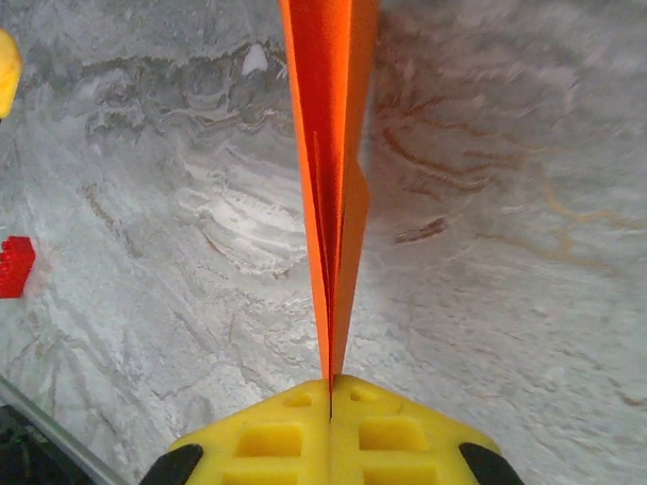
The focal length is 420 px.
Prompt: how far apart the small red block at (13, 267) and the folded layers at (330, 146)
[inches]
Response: 18.7 in

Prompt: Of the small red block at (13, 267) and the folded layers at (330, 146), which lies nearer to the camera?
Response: The folded layers

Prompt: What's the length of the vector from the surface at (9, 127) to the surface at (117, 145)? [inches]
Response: 11.8 in

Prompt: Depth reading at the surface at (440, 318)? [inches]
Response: 6.5 in

